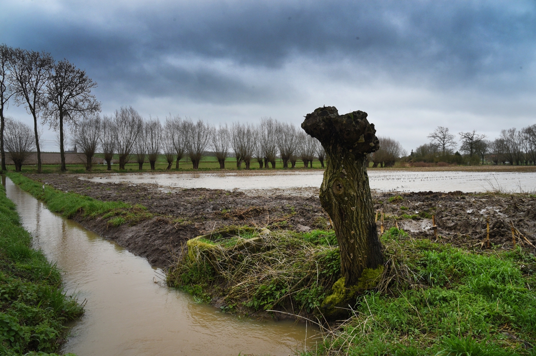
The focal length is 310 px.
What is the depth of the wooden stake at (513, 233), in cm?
462.5
